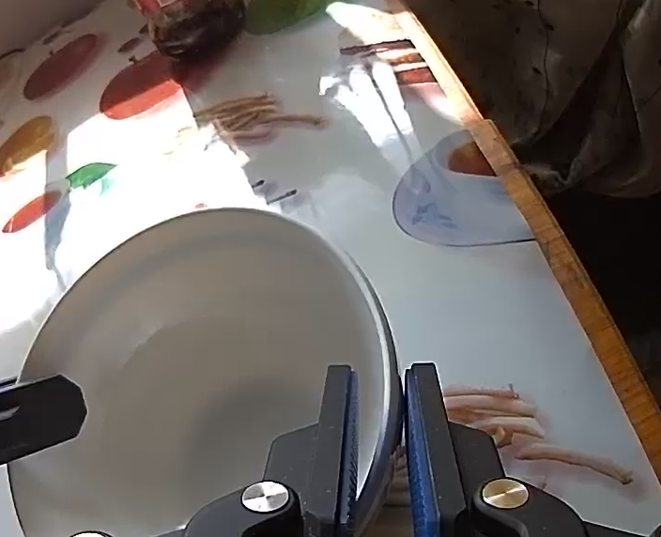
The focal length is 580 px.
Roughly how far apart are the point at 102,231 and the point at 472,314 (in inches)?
7.52

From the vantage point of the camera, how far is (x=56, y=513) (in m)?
0.14

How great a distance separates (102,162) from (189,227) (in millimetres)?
187

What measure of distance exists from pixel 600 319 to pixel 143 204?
0.21 metres

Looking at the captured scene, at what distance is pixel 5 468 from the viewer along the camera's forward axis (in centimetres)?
21.6

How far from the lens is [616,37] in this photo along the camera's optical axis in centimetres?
34.5

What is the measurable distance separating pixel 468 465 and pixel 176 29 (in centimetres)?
32.1

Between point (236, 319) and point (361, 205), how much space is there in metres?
0.08

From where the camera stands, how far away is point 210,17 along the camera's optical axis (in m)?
0.33

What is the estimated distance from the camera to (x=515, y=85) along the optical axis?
16.35 inches

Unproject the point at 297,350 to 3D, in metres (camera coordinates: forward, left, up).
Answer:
(0.150, 0.009, -0.022)

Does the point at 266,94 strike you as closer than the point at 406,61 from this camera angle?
No

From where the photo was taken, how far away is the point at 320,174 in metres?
0.24

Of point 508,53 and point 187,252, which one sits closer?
point 187,252

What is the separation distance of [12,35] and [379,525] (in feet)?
1.98

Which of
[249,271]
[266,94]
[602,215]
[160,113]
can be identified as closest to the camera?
[249,271]

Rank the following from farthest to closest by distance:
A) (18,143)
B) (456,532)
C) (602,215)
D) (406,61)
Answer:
(602,215)
(18,143)
(406,61)
(456,532)

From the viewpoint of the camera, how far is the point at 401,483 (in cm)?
15.7

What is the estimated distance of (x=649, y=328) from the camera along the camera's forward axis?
17.49 inches

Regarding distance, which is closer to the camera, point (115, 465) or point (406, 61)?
point (115, 465)

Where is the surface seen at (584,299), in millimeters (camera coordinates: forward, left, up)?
(168, -79, -11)

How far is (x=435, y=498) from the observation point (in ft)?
0.26

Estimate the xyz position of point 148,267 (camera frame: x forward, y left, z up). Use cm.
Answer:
(16.5, 5.4, 0.0)
